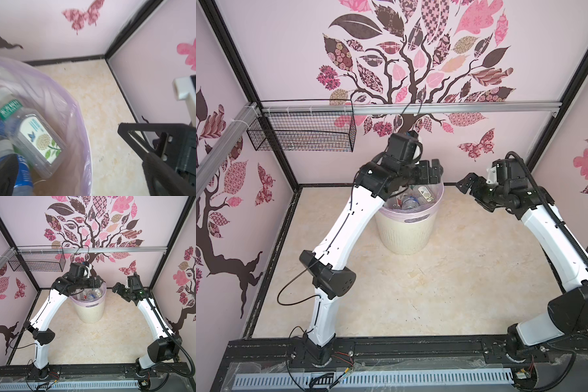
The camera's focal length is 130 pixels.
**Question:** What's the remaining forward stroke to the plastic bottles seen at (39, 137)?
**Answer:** Around 9.8 cm.

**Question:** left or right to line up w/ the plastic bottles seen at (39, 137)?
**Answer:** Left.

